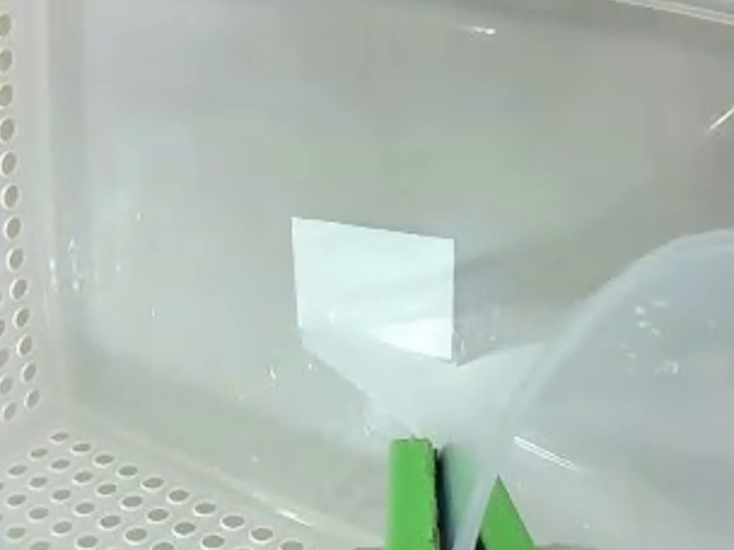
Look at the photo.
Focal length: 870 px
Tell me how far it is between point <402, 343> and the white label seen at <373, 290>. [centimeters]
1.8 centimeters
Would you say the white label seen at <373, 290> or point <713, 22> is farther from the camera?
the white label seen at <373, 290>
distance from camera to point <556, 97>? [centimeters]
20.4 centimeters
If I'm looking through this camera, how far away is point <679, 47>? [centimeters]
18.5 centimeters
